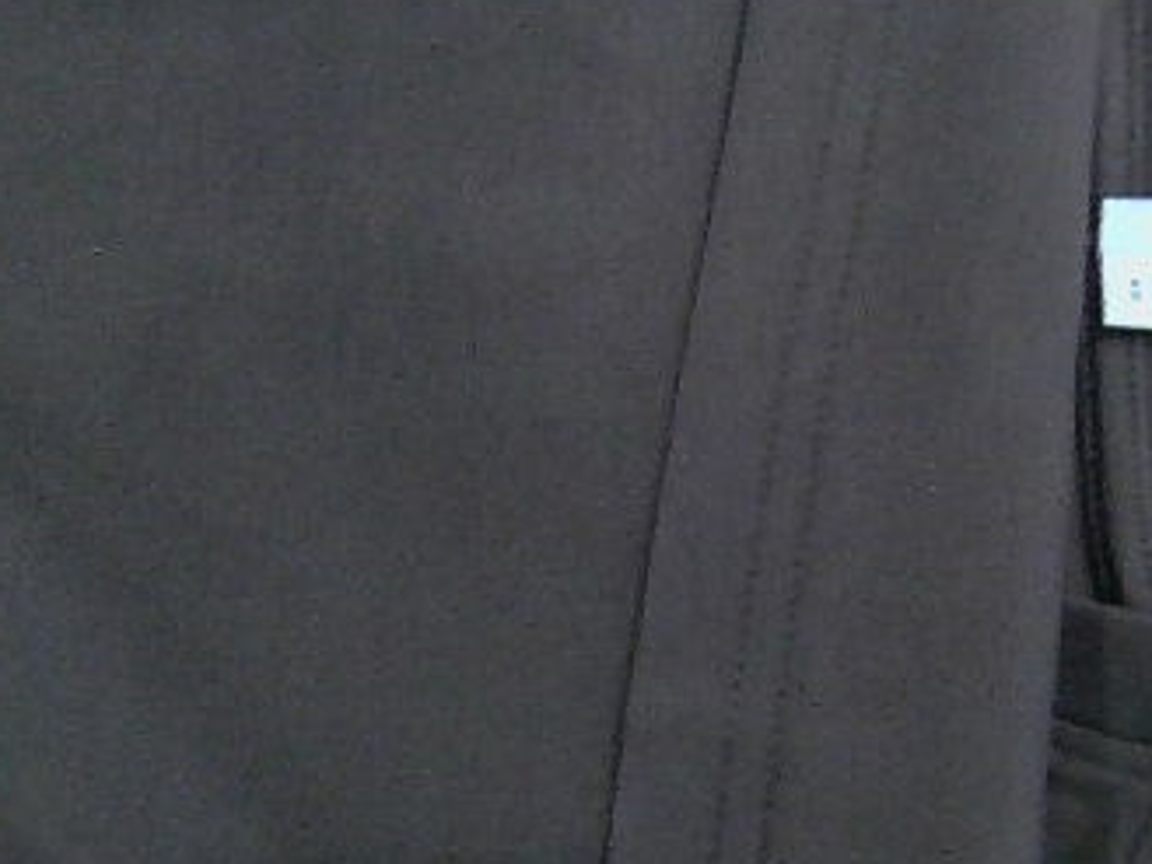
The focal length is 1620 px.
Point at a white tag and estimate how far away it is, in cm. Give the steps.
Location: (1146, 239)
Opposite edges: (1148, 201), (1148, 327)
Apparent span = 327 - 201 = 126 px
True span ≈ 1.8 cm
Depth = focal length × true span / apparent span = 1620 × 1.8 / 126 = 23.1 cm
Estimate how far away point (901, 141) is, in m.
0.225
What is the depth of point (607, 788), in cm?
21.5
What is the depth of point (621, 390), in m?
0.222
